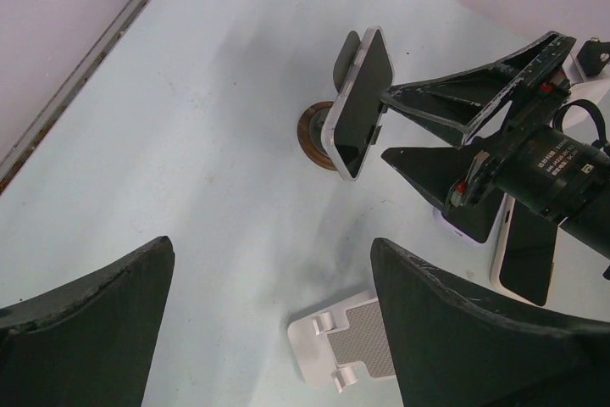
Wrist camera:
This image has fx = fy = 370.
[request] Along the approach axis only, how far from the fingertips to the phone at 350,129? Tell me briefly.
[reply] Estimated 18.7 cm.
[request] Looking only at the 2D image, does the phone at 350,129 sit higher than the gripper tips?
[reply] Yes.
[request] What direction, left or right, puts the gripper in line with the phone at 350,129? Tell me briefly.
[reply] The phone at 350,129? right.
